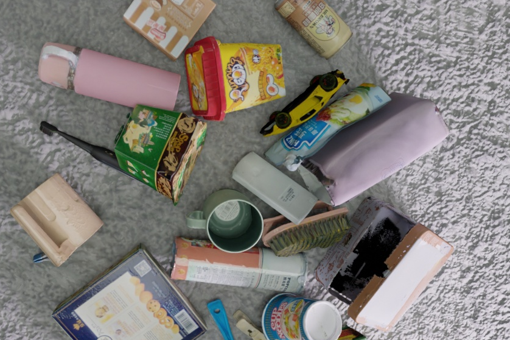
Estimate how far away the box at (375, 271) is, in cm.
88.9
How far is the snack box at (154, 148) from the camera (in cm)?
82.3
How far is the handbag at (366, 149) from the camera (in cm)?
84.7
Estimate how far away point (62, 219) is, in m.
0.784
